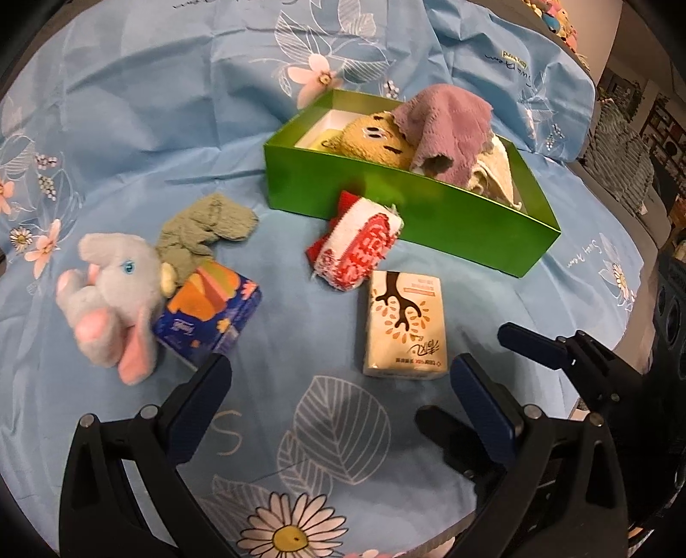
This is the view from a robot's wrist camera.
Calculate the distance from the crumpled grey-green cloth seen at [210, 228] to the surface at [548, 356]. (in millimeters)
262 millimeters
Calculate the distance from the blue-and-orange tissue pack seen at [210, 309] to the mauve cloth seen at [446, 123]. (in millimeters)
233 millimeters
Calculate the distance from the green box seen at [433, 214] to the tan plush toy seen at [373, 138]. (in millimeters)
106 millimeters
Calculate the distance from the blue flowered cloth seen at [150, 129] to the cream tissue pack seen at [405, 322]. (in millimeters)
388 millimeters
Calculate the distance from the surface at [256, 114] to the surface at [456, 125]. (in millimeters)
254 millimeters
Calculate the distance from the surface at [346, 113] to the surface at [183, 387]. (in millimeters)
377 millimeters
